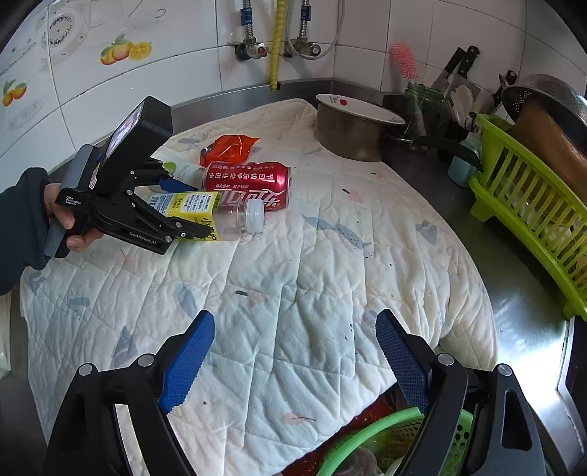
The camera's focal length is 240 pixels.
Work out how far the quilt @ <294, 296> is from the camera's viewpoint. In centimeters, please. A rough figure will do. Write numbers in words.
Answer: twenty-three centimetres
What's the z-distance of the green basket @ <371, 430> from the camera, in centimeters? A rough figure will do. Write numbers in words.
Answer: nineteen centimetres
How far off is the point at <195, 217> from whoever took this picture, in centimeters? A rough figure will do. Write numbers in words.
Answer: twenty-five centimetres
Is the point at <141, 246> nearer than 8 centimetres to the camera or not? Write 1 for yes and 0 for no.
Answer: 0
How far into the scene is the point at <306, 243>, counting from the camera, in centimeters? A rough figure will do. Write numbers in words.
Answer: twenty-eight centimetres
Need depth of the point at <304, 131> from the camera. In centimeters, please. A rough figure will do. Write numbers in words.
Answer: fifty-one centimetres
